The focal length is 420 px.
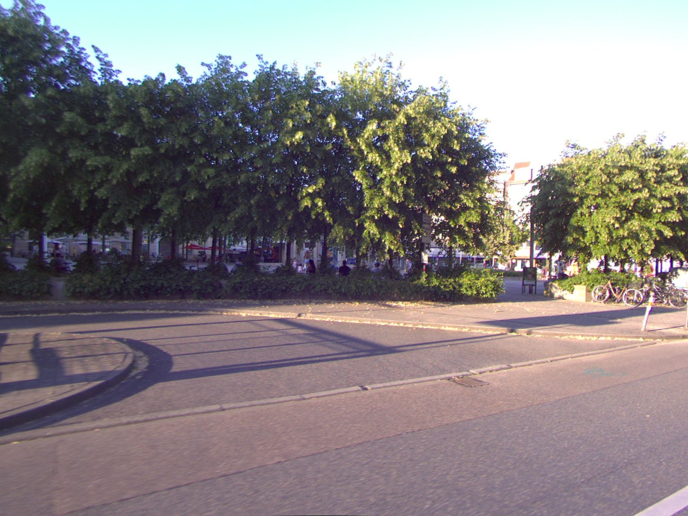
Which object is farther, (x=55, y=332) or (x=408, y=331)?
(x=408, y=331)

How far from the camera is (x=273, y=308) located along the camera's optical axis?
11.2 metres

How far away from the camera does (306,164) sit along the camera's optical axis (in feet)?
43.1

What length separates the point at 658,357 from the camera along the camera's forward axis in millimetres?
7553

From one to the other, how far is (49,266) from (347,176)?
392 inches

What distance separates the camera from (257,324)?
914 cm

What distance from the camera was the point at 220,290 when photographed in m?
13.5

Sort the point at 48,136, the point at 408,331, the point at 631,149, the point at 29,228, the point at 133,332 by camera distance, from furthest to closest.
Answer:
the point at 631,149 > the point at 29,228 > the point at 48,136 > the point at 408,331 > the point at 133,332

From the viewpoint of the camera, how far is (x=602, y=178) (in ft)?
60.9

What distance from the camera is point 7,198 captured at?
435 inches

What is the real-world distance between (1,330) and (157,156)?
21.9 ft

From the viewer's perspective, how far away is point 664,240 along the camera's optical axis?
20.4 meters

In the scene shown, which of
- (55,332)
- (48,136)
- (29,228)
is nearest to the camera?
(55,332)

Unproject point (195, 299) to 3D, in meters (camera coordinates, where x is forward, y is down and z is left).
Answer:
(12.31, 1.18, 4.39)

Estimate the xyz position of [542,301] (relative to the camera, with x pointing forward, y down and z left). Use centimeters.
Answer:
(1558, 152, -710)

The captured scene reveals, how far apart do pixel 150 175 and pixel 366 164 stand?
6.66m

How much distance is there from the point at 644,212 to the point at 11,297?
2416cm

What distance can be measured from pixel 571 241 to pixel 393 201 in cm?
911

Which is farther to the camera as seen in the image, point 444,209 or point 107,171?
point 444,209

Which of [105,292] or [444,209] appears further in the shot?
[444,209]

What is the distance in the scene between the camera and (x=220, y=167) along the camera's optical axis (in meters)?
12.8

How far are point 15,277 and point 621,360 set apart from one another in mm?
14785

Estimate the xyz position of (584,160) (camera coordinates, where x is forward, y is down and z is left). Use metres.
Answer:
(18.56, -3.99, -10.20)
